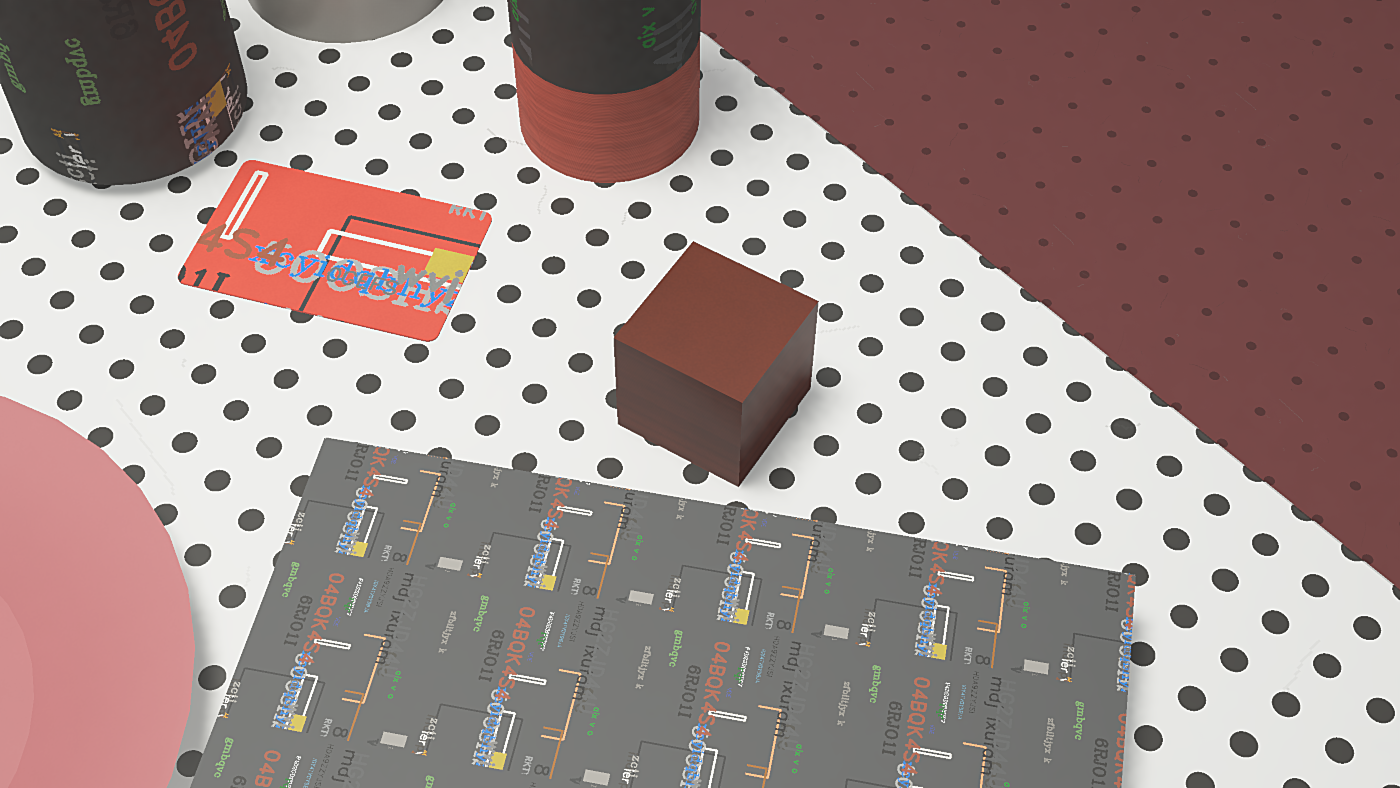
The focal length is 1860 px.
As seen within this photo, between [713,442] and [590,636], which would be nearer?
[590,636]

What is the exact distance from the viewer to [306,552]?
49.4 cm

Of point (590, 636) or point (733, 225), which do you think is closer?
point (590, 636)

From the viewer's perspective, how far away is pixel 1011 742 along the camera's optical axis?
463mm

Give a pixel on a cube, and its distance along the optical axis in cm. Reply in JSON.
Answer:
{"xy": [715, 362], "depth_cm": 50.8}

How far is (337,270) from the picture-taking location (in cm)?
57.9

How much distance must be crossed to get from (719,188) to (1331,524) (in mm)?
1151

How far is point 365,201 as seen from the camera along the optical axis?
0.60 m

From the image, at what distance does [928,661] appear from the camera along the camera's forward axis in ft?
1.56

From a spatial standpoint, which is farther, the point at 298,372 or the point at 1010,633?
the point at 298,372

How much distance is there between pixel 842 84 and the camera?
191.2cm

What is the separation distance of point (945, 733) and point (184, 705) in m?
0.19

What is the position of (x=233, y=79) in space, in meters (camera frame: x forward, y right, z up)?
(0.598, -0.150, 0.101)

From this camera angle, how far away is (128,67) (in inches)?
21.87

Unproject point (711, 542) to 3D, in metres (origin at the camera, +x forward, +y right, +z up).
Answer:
(0.496, 0.003, -0.040)

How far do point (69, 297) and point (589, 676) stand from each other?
219 mm

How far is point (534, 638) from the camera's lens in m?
0.48

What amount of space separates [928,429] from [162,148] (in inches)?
10.04
